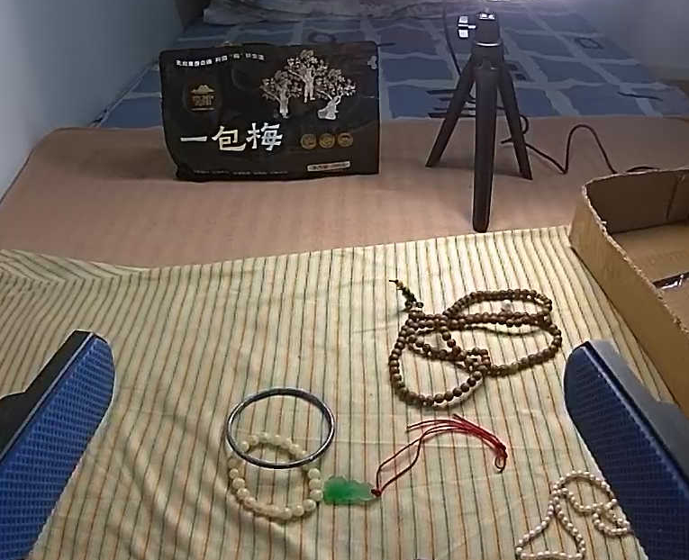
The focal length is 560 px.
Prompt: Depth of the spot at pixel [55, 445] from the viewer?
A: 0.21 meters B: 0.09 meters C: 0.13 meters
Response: B

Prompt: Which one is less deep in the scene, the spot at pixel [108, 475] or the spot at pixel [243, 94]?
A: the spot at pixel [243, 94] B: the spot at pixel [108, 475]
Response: B

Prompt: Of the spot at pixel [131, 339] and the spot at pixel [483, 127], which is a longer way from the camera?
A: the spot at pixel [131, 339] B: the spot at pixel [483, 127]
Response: B

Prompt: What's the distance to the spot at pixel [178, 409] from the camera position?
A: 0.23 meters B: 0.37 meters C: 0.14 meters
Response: B

